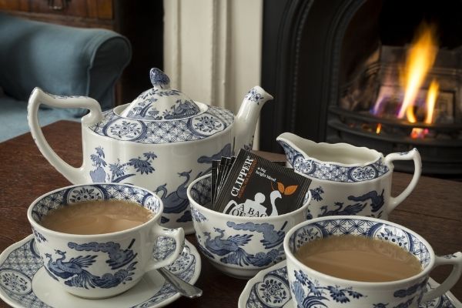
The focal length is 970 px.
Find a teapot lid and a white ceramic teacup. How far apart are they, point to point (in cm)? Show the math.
Teapot lid: pixel (161, 102), depth ~ 91.5 cm
White ceramic teacup: pixel (101, 249), depth ~ 75.3 cm
Gap in the image plane ~ 12.9 cm
Depth gap = 91.5 - 75.3 = 16.2 cm
Distance = sqrt(gap in the image plane**2 + depth gap**2) = sqrt(12.9**2 + 16.2**2) = 20.7 cm
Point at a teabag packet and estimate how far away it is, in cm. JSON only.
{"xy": [260, 188], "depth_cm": 83.5}
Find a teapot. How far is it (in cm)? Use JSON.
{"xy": [152, 140], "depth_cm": 88.2}
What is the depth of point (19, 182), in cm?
104.2
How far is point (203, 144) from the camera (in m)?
0.896
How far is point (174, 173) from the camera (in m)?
0.892
